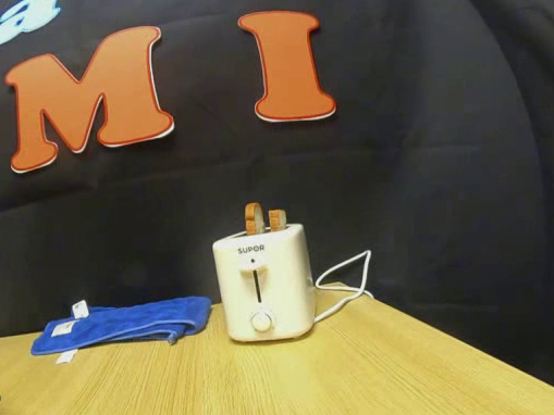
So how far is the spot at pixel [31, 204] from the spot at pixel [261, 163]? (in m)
0.545 m.

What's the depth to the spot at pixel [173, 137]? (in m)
0.723 m.

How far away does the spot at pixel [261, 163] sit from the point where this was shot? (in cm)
76.0 cm.

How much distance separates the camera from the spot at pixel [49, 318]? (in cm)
69.7 cm.

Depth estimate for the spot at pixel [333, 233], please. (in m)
0.794 m.

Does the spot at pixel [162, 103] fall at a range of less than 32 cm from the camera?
Nope.

